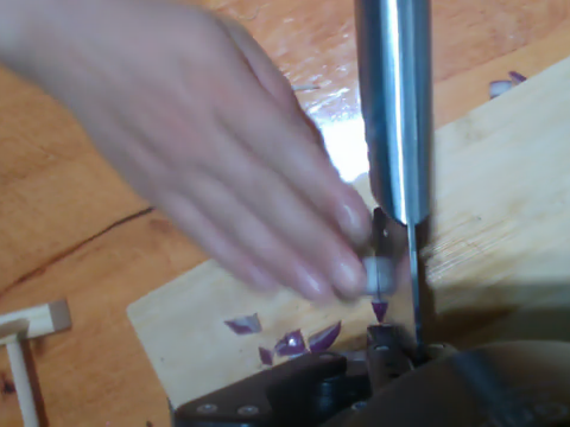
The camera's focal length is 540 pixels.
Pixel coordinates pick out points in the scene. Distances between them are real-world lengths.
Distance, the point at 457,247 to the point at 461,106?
Approximately 0.087 metres
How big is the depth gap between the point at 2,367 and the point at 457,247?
Approximately 0.080 metres
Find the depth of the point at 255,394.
Approximately 0.116 metres
